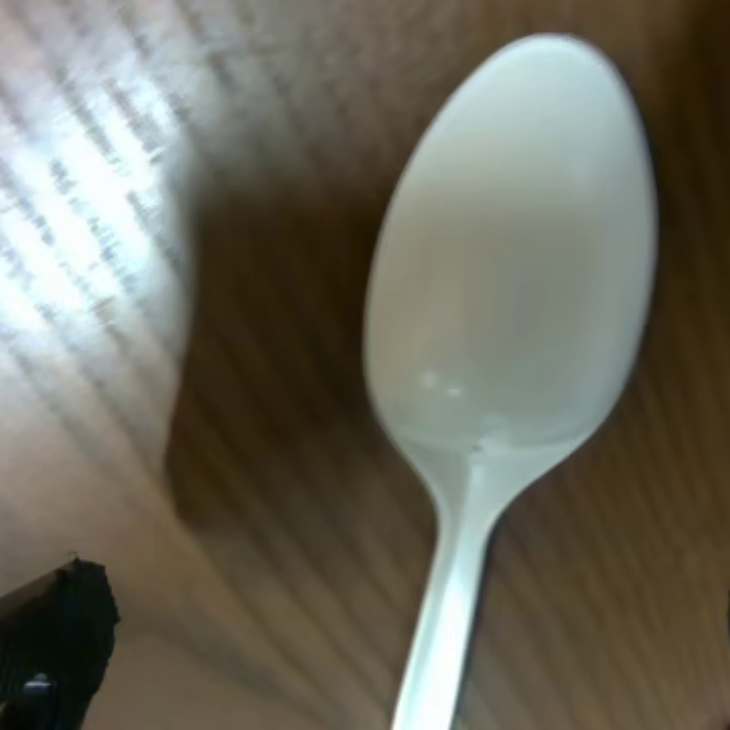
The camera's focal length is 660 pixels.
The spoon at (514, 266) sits 0.05 metres from the gripper's fingertips.
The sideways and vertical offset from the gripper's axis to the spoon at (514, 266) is 0.01 metres to the right and 0.05 metres up.
